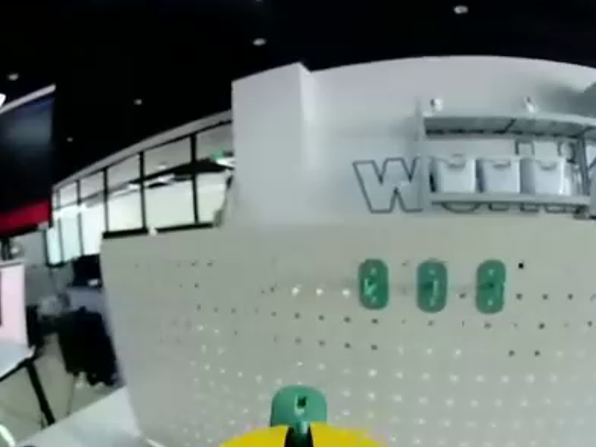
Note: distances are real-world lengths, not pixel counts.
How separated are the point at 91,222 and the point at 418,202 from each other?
16.779ft

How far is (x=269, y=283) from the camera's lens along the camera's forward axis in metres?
0.317

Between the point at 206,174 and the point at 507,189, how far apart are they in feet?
11.348

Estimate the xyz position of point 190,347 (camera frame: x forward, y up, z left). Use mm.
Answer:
(370, -153, 137)

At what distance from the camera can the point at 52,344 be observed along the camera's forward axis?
91.64 inches

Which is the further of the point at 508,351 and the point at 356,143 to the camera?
the point at 356,143

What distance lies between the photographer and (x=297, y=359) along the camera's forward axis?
306 millimetres

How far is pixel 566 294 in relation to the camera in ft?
0.655

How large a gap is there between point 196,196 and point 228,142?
2.748ft

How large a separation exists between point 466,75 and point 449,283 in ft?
9.323

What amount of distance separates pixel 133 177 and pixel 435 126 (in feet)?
14.445

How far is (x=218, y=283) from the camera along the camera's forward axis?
0.345 metres

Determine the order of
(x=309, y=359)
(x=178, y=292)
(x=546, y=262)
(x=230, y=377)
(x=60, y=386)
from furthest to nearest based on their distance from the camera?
(x=60, y=386)
(x=178, y=292)
(x=230, y=377)
(x=309, y=359)
(x=546, y=262)

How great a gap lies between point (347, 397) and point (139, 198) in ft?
16.514

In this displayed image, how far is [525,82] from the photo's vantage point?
6.890 feet

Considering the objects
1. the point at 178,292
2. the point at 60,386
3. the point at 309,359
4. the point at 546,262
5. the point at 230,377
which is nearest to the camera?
the point at 546,262

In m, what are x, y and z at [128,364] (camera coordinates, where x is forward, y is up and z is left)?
(0.439, -0.220, 0.281)

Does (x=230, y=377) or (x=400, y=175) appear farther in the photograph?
(x=400, y=175)

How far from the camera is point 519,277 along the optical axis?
220 mm

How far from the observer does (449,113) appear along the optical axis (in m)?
1.940

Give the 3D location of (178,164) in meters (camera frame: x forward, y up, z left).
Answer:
(4.269, 0.860, 1.653)

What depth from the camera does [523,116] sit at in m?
1.752

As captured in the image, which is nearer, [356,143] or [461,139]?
[461,139]
